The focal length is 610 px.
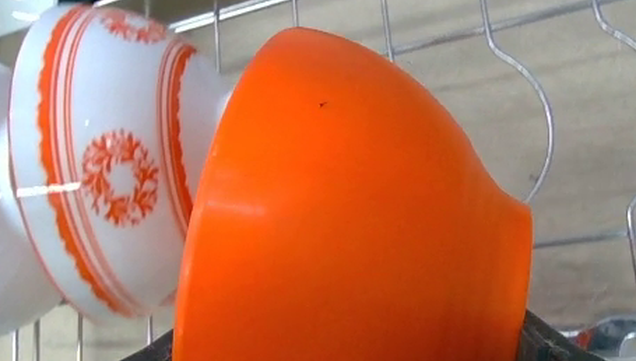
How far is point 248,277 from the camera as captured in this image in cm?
9.1

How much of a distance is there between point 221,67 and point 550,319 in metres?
0.21

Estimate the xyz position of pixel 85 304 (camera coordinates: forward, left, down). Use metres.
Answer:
(0.197, 0.074, 0.040)

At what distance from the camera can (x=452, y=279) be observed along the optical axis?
102mm

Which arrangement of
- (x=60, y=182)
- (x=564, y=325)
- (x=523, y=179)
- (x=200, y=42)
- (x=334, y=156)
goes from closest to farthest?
(x=334, y=156) → (x=60, y=182) → (x=564, y=325) → (x=523, y=179) → (x=200, y=42)

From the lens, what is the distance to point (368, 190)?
0.320ft

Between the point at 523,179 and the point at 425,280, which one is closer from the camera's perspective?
the point at 425,280

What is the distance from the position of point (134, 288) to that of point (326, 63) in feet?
0.38

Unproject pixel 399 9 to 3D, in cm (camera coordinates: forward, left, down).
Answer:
(30.0, -4.0, -8.2)

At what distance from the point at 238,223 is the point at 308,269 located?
13mm

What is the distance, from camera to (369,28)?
12.00 inches

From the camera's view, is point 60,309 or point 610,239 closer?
point 610,239

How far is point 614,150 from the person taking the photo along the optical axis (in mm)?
241

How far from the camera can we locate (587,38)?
0.26 meters

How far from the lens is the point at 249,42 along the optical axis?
331 millimetres

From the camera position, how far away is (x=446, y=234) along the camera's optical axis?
4.02 inches

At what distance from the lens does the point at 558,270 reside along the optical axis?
237 mm

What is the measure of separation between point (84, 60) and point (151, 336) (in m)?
0.17

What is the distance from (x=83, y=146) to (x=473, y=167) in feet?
0.38

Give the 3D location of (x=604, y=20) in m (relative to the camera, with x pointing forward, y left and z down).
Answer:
(0.253, -0.120, -0.067)

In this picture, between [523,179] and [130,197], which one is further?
[523,179]

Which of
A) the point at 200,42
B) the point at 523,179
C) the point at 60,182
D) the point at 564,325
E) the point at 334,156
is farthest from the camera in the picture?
the point at 200,42

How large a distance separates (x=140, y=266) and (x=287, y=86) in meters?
0.11
